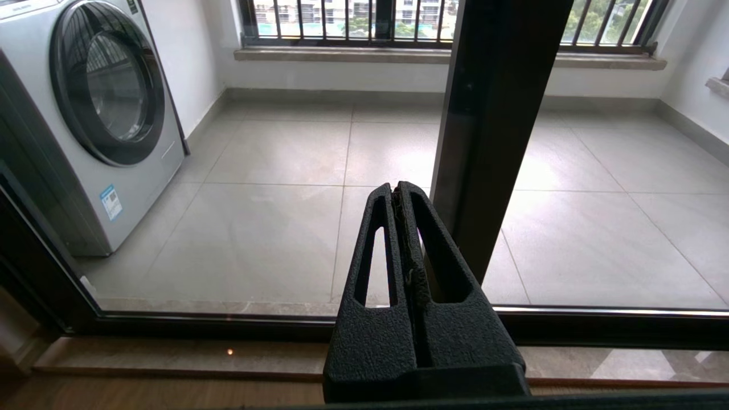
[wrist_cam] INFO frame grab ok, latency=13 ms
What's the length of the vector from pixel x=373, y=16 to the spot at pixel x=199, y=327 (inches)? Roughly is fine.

68 inches

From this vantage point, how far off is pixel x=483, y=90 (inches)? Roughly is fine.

22 inches

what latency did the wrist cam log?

The wrist cam logged a latency of 13 ms.

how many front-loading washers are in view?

There is one front-loading washer.

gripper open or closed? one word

Closed

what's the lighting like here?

Bright daylight from the windows

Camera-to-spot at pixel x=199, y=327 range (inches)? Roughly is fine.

36 inches

